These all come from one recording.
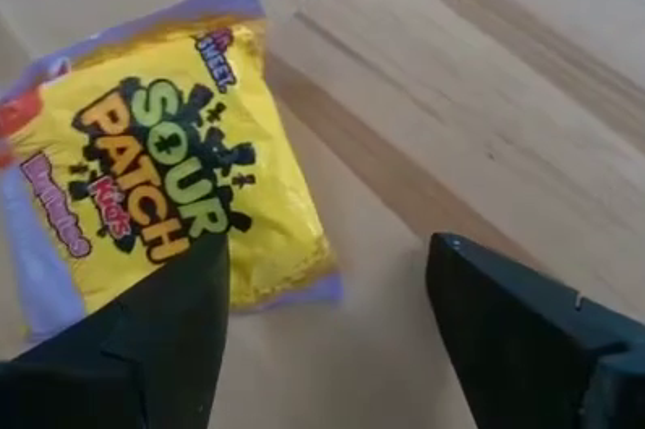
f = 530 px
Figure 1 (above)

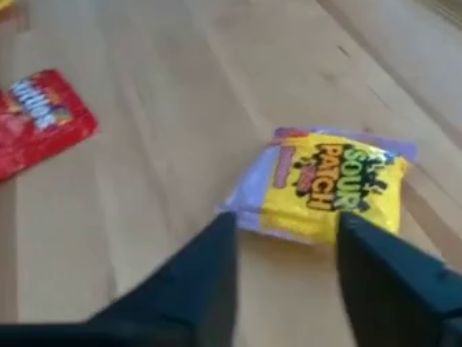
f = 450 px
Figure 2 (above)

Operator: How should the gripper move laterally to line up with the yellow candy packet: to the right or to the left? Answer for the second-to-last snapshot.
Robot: Left.
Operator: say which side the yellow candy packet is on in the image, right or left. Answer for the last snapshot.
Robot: Right.
